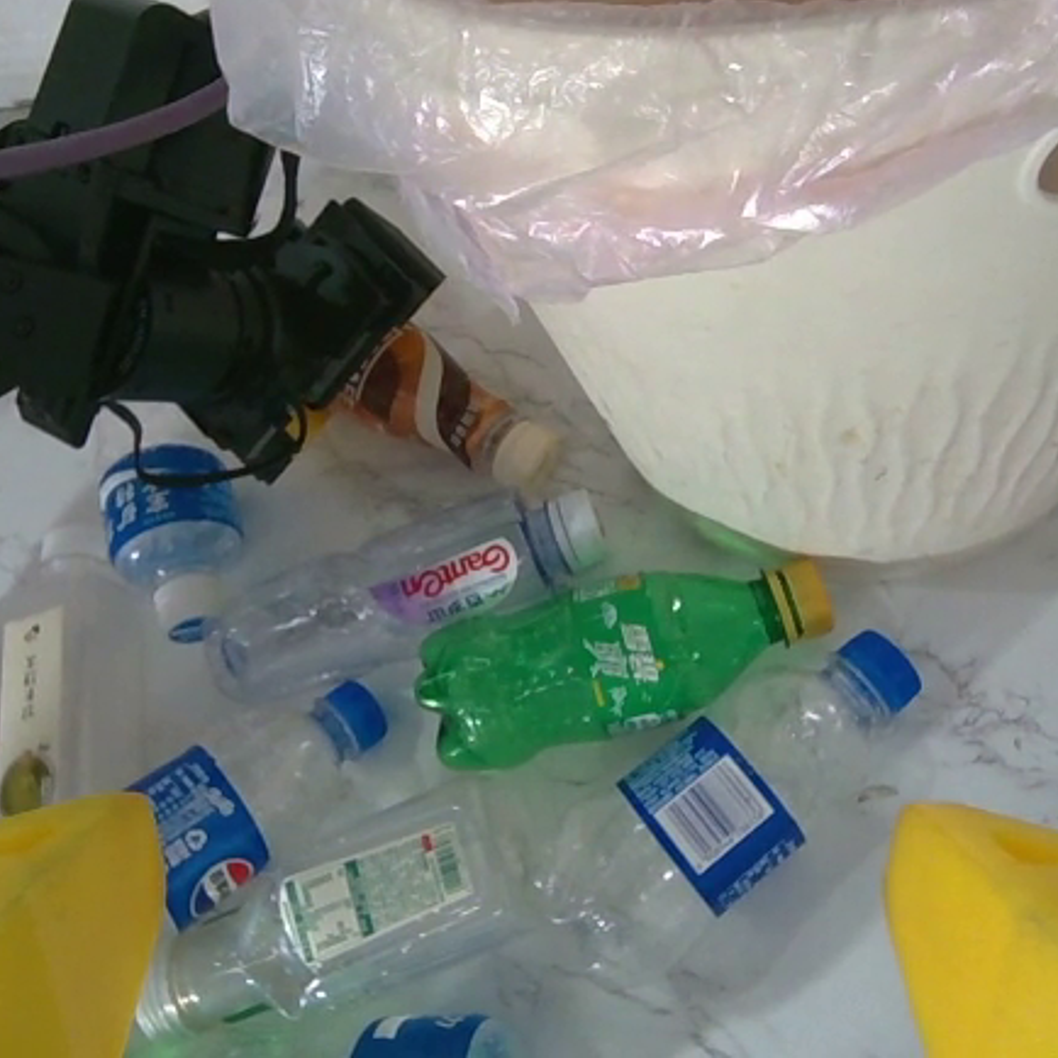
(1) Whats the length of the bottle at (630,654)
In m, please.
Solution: roughly 0.158 m
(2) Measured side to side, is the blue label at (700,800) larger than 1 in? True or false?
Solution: true
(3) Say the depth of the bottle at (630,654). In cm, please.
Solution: roughly 35.3 cm
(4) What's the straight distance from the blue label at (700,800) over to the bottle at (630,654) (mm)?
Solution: roughly 57 mm
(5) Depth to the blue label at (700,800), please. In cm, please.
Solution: roughly 32.5 cm
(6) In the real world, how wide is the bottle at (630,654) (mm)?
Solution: roughly 55 mm
